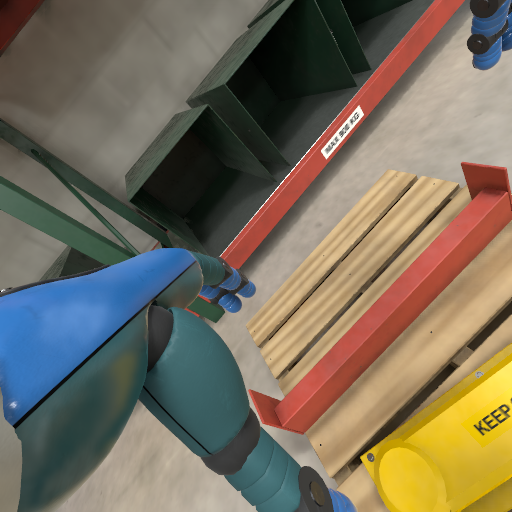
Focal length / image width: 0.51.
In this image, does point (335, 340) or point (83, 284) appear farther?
point (335, 340)

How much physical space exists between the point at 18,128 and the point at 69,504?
1885mm

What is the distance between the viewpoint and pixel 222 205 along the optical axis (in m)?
1.485

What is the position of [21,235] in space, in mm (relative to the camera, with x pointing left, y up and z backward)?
(1395, 122, -1616)

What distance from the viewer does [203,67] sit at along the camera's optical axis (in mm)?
1676

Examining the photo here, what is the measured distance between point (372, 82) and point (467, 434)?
4.080ft

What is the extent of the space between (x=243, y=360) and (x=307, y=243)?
1.768 ft

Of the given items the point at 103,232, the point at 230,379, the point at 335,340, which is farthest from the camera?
the point at 103,232

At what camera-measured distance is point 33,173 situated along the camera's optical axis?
1530mm

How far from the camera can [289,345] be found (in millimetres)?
787

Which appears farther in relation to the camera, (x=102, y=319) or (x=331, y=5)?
(x=331, y=5)

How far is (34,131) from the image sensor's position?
4.805 ft

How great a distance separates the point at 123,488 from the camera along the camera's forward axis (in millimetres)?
1097

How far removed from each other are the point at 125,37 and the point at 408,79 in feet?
4.887

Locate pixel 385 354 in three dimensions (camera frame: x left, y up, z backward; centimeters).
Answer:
(-28.8, -21.9, -60.5)

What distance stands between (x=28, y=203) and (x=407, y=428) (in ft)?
3.658

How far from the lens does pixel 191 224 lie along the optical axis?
5.387 ft

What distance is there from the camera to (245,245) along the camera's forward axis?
117.9cm

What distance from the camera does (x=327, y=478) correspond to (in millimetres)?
658

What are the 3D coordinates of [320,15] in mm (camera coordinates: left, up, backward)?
(-245, 914, -1032)

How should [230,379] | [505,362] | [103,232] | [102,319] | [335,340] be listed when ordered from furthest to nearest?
[103,232] → [335,340] → [505,362] → [230,379] → [102,319]

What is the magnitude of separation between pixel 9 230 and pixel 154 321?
6.775ft
